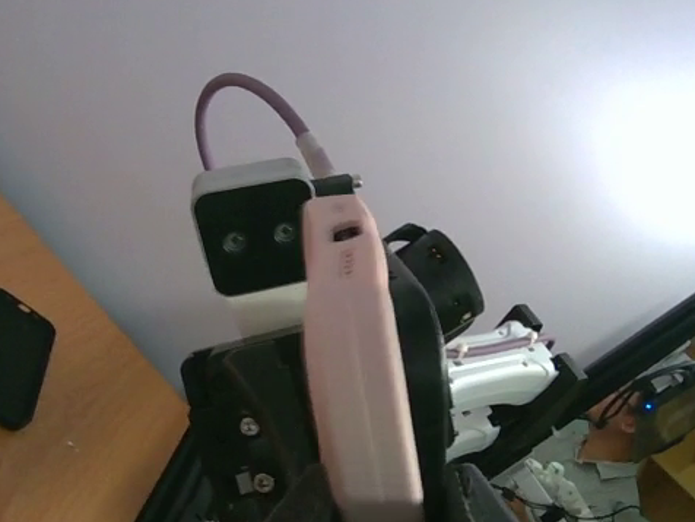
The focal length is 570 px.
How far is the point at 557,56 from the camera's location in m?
0.735

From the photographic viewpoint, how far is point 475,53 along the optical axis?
73.5cm

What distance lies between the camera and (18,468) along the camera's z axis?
1.533ft

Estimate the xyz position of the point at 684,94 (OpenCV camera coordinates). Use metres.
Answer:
(0.450, -0.223, 0.742)

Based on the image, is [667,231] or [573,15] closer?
[573,15]

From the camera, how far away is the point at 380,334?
8.1 centimetres

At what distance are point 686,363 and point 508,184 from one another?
353 mm

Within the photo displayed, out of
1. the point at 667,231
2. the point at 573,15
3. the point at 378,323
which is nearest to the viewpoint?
the point at 378,323

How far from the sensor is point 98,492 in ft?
1.723

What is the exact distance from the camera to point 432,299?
0.302 metres

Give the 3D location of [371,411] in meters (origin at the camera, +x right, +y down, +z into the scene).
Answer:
(0.003, 0.021, 0.080)

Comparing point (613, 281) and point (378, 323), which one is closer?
point (378, 323)

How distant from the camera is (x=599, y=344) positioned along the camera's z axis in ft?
2.650

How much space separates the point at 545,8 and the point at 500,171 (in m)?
0.211

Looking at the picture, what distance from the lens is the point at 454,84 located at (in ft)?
2.435

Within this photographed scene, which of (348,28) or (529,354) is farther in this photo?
(348,28)

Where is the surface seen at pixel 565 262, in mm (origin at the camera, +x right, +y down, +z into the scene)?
(306, 2, 783)

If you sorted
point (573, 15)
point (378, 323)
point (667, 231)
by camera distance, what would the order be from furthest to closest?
point (667, 231)
point (573, 15)
point (378, 323)

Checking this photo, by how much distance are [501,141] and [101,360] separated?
1.854 feet

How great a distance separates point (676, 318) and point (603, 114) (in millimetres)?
307

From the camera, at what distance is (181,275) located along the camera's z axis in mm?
777

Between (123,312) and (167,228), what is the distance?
128 millimetres

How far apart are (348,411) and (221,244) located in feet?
0.434
